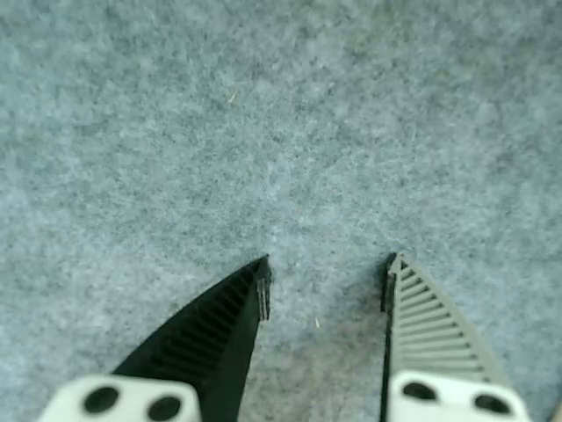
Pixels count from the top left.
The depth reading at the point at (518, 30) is one hundred twenty-five millimetres.
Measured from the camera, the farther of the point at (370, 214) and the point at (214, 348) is the point at (370, 214).
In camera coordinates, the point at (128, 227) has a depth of one hundred thirty-five millimetres.
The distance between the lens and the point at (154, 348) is eighty-nine millimetres.
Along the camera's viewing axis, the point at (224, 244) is one hundred thirty-eight millimetres out.
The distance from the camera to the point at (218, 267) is one hundred thirty-nine millimetres.
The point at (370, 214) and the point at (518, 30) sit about seventy-four millimetres from each other.
